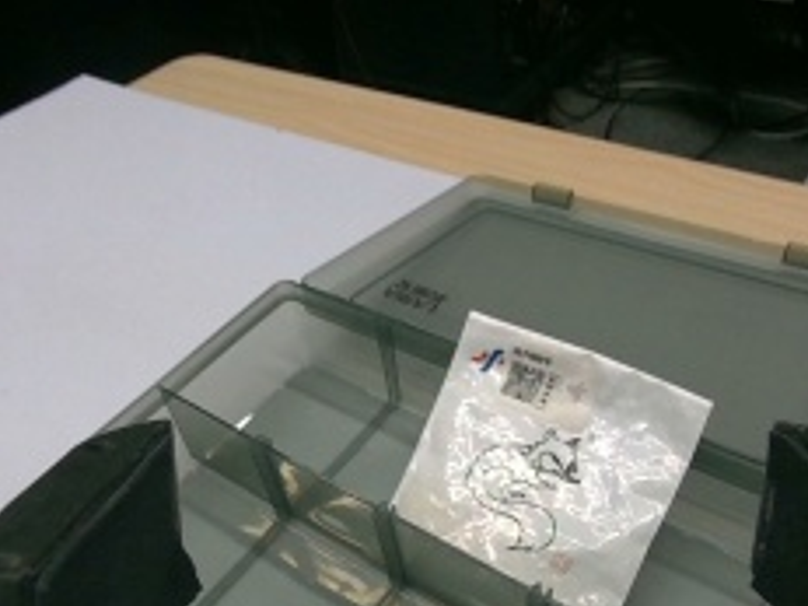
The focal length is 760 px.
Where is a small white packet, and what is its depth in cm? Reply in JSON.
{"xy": [554, 450], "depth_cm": 22.3}
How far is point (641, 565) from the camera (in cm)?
23.0
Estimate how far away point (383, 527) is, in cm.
21.5
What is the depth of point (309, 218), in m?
0.387
